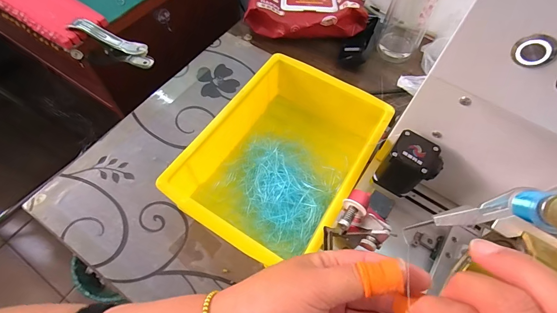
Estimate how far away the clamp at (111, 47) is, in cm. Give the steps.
Edges: (67, 25), (154, 62)
True size ≈ 12.9 cm
Size in the image = √((154 − 67)² + (62 − 25)²) = 95 px
Focal length ≈ 300 px
Depth = focal length × true size / size in the image = 300 × 12.9 / 95 = 40.7 cm
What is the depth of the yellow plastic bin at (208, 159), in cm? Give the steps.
Edges: (328, 73), (225, 241)
True size ≈ 24.7 cm
Size in the image = √((328 − 225)² + (241 − 73)²) = 197 px
Depth = focal length × true size / size in the image = 300 × 24.7 / 197 = 37.6 cm
